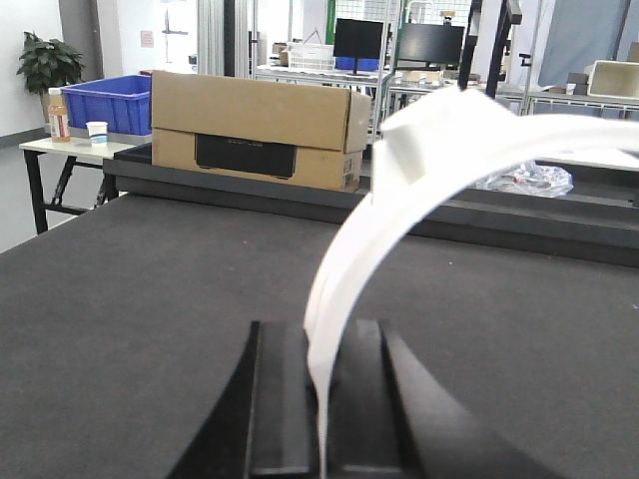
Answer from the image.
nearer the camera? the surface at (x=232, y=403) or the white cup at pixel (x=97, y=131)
The surface at (x=232, y=403).
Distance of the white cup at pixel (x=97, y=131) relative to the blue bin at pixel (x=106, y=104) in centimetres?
13 centimeters.
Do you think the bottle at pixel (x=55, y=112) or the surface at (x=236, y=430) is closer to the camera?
The surface at (x=236, y=430).
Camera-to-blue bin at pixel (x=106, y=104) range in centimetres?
179 centimeters.
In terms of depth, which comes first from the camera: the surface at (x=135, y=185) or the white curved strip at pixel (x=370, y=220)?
The white curved strip at pixel (x=370, y=220).
